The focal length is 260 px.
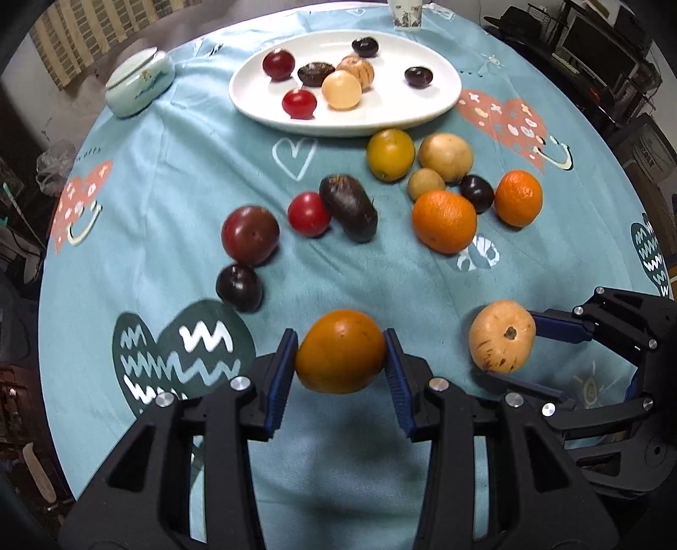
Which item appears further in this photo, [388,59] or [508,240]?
[388,59]

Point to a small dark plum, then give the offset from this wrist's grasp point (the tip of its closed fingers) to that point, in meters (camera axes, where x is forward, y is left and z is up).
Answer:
[238, 288], offset (0.019, 0.060, 0.022)

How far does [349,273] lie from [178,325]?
5.11 inches

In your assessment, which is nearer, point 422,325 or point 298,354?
point 298,354

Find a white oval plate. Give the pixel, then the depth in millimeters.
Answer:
(397,105), 223 millimeters

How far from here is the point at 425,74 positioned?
0.712ft

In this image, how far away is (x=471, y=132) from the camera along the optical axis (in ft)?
0.71

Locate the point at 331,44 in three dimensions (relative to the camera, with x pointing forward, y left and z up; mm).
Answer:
(265, 9, 314)

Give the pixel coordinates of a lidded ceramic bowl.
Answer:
[138, 83]

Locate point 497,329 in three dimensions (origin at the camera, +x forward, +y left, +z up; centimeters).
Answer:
(12.4, -9.0, -3.5)

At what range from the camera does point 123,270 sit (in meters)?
0.18

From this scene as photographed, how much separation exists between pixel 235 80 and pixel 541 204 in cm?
32.6

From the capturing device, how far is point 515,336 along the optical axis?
11.8 centimetres

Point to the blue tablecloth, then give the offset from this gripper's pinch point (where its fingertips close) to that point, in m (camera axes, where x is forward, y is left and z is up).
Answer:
[177,140], offset (0.099, 0.183, 0.181)

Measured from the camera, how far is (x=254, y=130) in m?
0.22

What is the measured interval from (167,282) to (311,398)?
13.9 cm

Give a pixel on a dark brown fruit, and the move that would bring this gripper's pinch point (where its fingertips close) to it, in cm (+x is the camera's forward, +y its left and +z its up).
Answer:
[348, 207], offset (2.1, -0.6, 7.0)

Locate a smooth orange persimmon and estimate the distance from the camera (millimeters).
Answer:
(340, 351), 100 millimeters

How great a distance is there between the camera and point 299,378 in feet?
0.36

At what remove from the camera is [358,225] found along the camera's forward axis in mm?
156

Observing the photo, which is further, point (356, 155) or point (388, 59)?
point (388, 59)

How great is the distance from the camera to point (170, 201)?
7.87 inches

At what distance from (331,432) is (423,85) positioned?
33.6 cm
